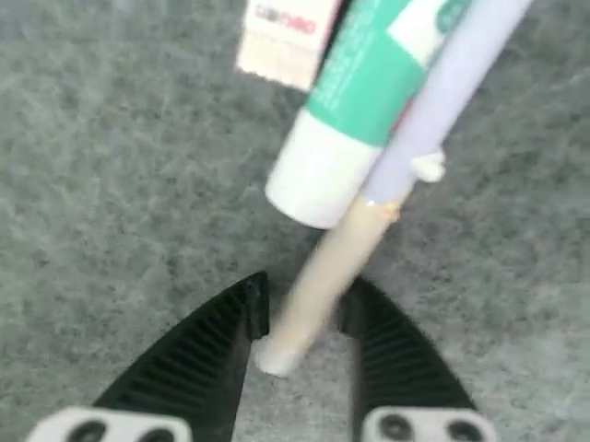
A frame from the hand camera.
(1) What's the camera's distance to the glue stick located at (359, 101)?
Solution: ~8.8 centimetres.
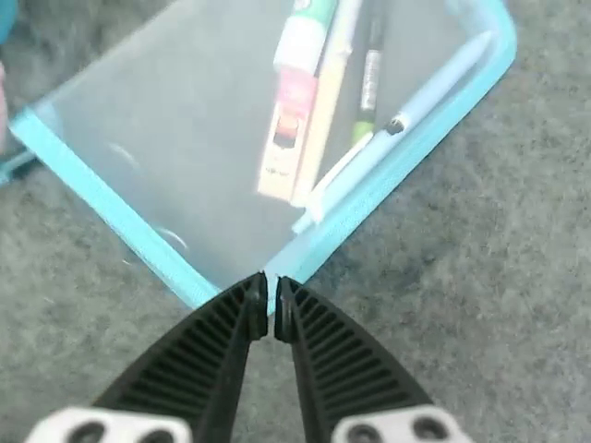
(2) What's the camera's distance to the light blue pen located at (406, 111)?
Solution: ~21.0 centimetres.
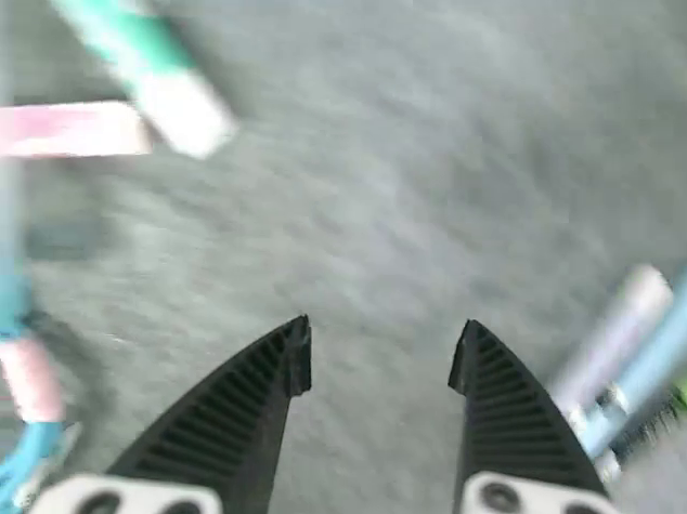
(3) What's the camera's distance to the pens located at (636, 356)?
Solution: ~20.8 centimetres.
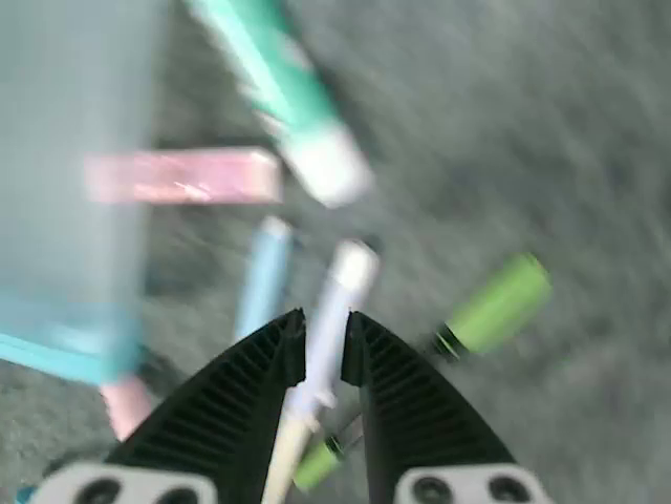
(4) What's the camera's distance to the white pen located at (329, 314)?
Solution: ~18.3 centimetres.
